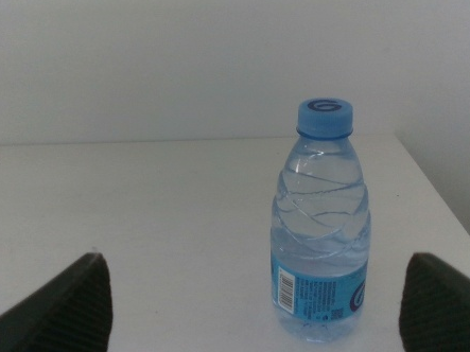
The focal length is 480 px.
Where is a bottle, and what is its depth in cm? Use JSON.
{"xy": [319, 208], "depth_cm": 27.6}
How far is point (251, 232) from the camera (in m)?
0.450
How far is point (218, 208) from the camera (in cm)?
49.1
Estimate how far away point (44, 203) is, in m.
0.508
